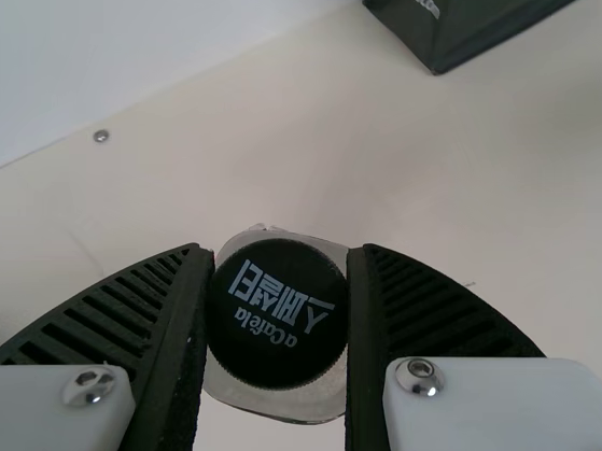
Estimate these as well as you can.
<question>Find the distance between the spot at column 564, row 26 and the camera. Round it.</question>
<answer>Somewhere near 44 centimetres.</answer>
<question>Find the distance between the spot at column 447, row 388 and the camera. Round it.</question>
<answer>Somewhere near 7 centimetres.</answer>
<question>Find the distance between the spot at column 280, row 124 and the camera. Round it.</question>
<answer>Somewhere near 41 centimetres.</answer>
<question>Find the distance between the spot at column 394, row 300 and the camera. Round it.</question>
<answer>Somewhere near 10 centimetres.</answer>
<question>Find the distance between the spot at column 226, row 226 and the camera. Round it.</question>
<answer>Somewhere near 37 centimetres.</answer>
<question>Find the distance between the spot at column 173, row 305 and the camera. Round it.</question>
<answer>Somewhere near 10 centimetres.</answer>
